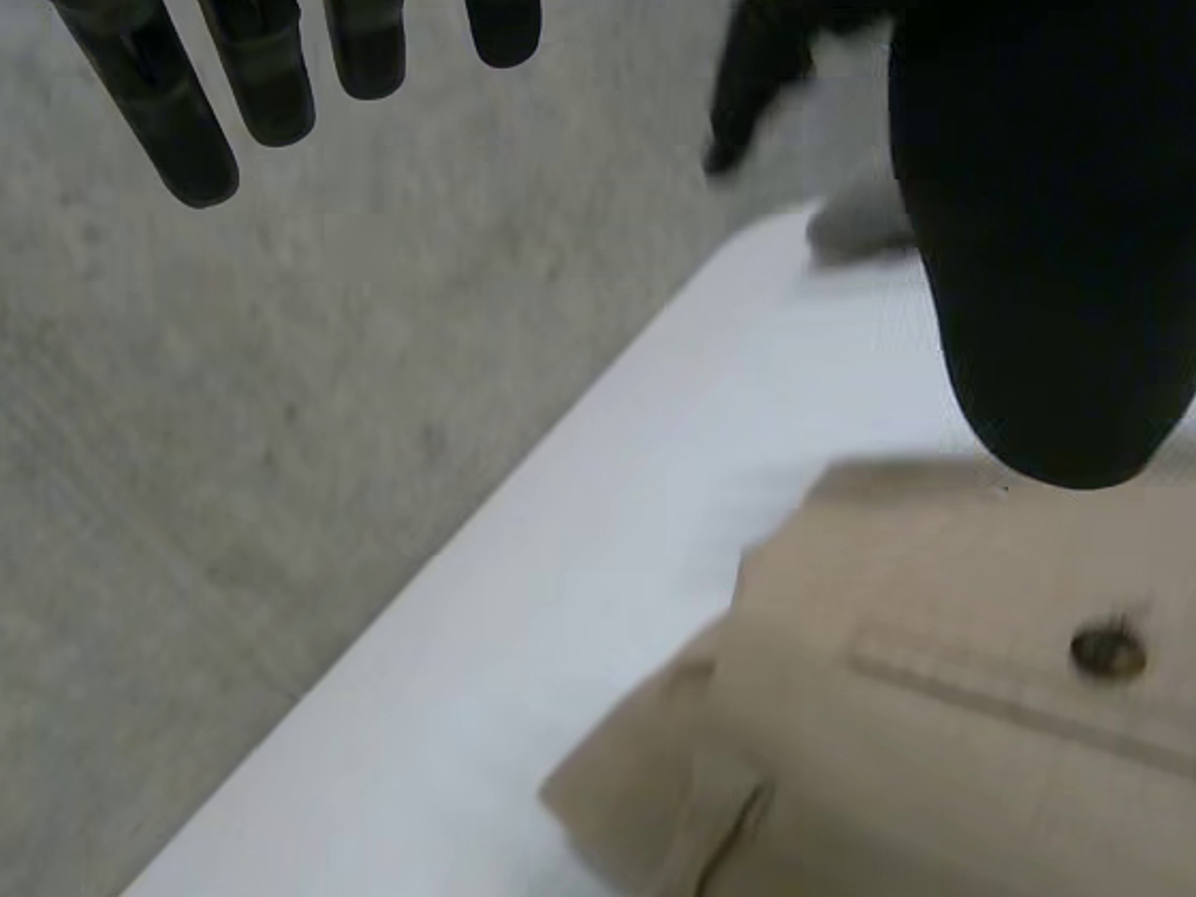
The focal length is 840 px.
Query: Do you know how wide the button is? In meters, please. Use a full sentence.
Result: The breadth of the button is about 0.021 m.
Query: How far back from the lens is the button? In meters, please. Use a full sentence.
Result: Seen from the camera, the button lies at a depth of 0.263 m.
